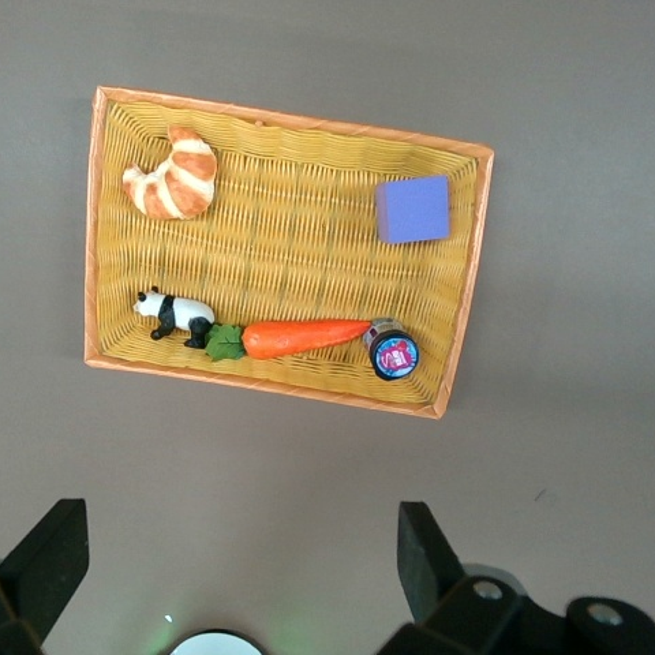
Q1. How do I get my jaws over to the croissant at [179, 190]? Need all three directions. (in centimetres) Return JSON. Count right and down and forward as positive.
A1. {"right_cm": -8.9, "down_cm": -17.4, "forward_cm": 39.0}

